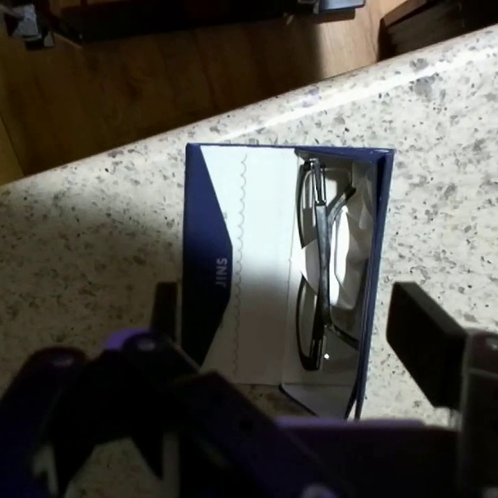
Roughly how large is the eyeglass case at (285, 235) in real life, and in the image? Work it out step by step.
Real size ≈ 16.6 cm
Endpoints: (279, 385), (290, 147)
Size in the image = sqrt((290 - 279)^2 + (385 - 147)^2) = 238 px
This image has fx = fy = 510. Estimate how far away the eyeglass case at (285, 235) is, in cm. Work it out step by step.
Distance = focal length * real size / size in the image = 510 * 16.6 / 238 = 35.6 cm
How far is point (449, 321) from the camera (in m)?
0.134
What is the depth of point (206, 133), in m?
0.322
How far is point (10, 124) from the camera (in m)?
1.216
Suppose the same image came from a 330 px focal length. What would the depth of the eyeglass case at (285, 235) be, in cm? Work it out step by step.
Distance = focal length * real size / size in the image = 330 * 16.6 / 238 = 23.0 cm
